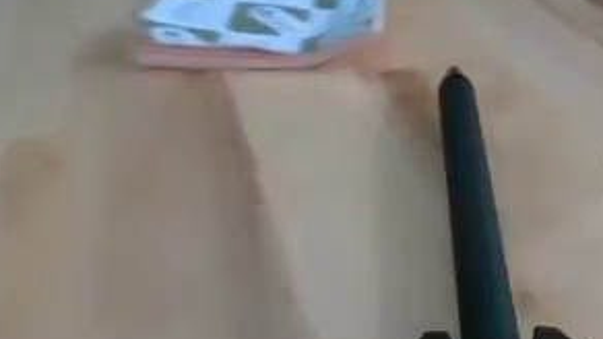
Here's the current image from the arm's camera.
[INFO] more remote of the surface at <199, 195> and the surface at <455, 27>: surface at <455, 27>
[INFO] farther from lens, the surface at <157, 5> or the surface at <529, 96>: surface at <157, 5>
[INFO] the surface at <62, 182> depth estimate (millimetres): 153
